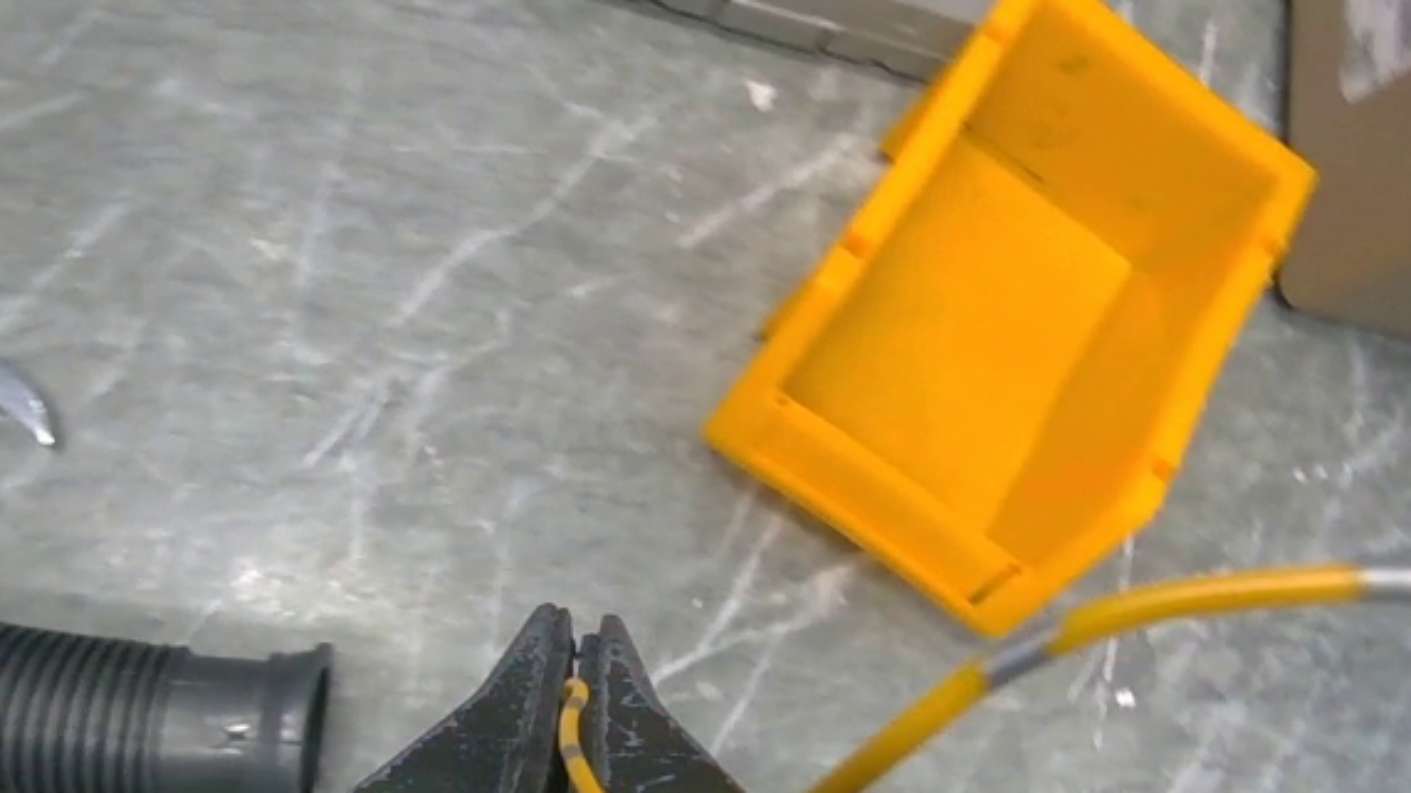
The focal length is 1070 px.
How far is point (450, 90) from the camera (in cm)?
37.0
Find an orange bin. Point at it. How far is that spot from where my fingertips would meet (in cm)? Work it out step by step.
Where the fingertips would meet: pixel (586, 631), depth ≈ 14.9 cm
Orange bin: pixel (962, 401), depth ≈ 38.9 cm
Forward = object depth − fingertip depth = 38.9 − 14.9 = 24.0 cm
Right of the fingertips ≈ 12.8 cm
Down from the fingertips ≈ -5.6 cm
Distance = √(forward² + right² + down²) = √(24.0² + 12.8² + (-5.6)²) = 27.8 cm
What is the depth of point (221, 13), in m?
0.357
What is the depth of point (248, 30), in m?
0.358
